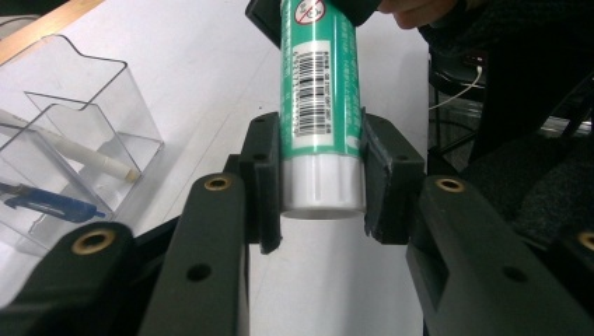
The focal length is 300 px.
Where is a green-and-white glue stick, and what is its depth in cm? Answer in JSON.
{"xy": [320, 109], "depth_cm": 9.4}
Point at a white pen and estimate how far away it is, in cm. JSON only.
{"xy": [70, 150], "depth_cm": 18.9}
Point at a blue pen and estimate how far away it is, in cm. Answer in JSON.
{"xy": [69, 209], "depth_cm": 19.9}
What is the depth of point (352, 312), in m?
0.197
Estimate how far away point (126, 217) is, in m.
0.239
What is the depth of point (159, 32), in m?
0.422
